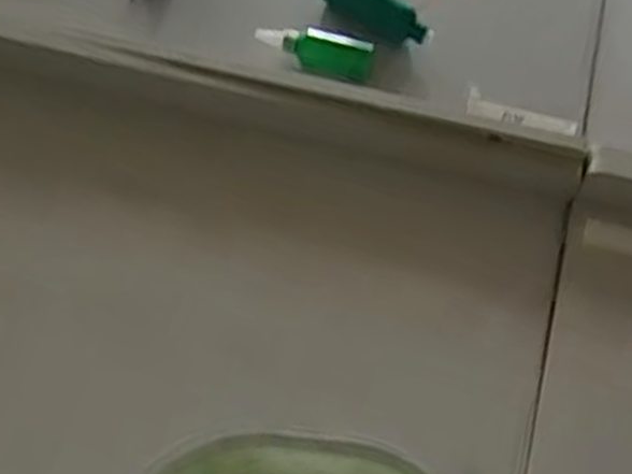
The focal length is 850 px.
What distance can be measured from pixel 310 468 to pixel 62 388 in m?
0.65

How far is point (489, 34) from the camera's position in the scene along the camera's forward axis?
90.4 centimetres

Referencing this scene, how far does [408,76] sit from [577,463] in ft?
1.35

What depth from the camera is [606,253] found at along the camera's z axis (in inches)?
29.53

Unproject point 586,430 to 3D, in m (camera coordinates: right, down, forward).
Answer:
(0.219, 0.158, 0.674)

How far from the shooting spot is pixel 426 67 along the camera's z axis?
0.87m

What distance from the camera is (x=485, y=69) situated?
0.89 meters

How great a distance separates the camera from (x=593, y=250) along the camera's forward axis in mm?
754

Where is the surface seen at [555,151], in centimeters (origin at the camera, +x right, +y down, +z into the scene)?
(21.3, -7.3, 77.6)

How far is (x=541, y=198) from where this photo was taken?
2.487ft

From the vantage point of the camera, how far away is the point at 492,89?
34.52 inches

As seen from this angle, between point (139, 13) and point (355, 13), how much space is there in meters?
0.22

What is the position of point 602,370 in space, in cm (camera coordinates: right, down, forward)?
(24.3, 11.4, 71.1)

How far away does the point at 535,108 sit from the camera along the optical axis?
2.820 ft

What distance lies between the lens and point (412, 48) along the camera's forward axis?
34.30 inches

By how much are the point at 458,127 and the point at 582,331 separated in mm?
208
